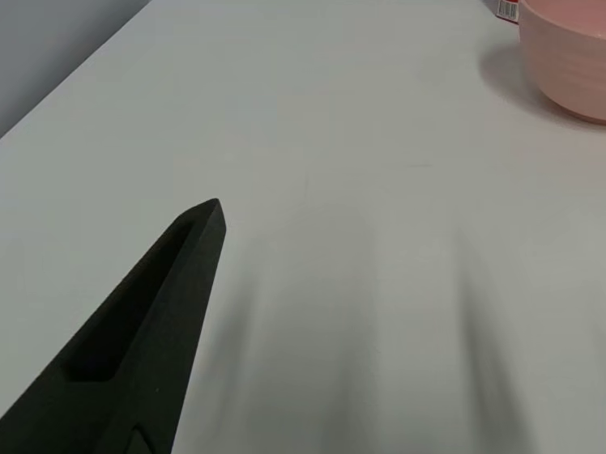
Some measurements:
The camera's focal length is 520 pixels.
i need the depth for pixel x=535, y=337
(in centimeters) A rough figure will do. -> 21 cm
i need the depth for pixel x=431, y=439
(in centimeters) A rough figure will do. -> 18 cm
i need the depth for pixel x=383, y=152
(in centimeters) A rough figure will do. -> 33 cm
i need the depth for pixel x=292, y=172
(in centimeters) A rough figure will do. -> 32 cm
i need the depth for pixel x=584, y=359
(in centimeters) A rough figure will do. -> 20 cm
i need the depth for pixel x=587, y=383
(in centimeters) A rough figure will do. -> 19 cm
